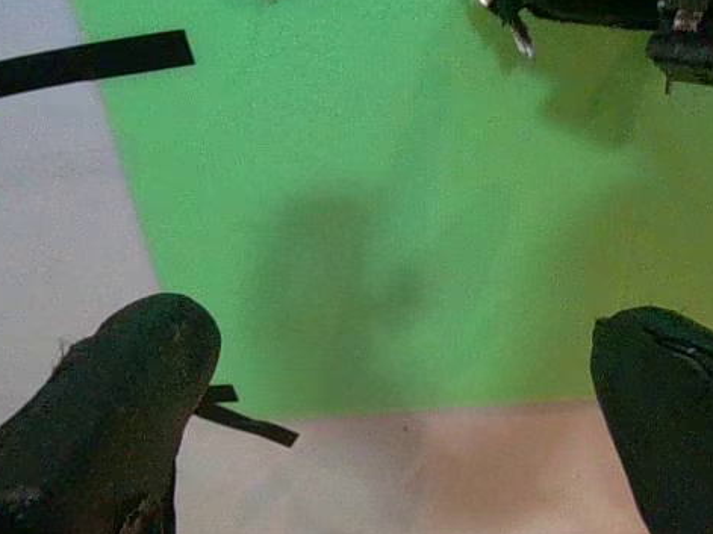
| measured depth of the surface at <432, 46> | 29.4 centimetres |
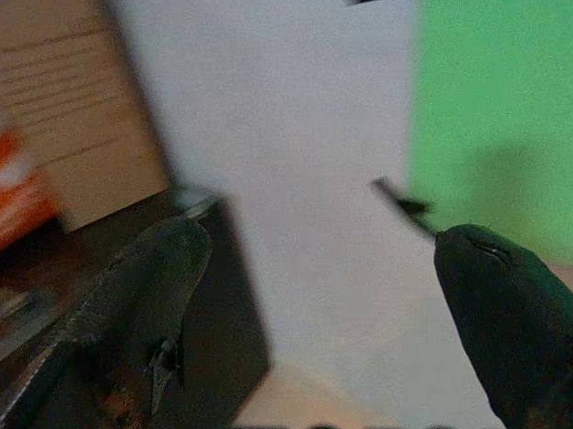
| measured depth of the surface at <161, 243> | 8.1 centimetres |
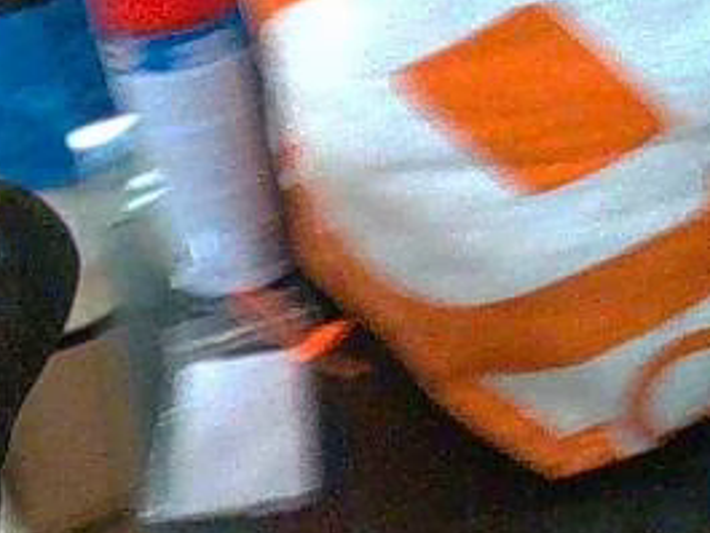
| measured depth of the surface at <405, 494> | 40.0 centimetres |
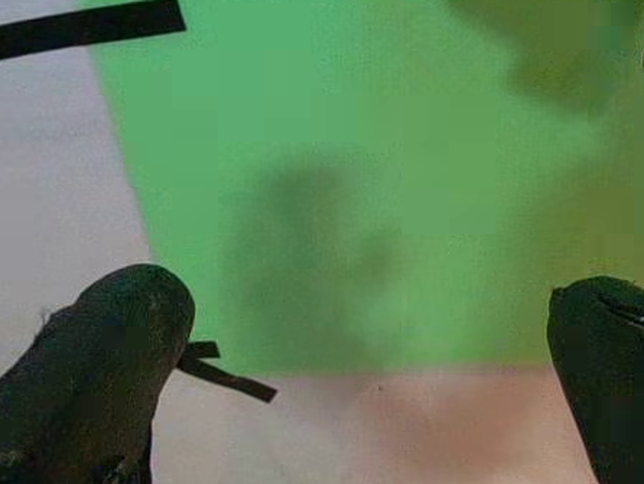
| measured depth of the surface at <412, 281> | 38.2 centimetres |
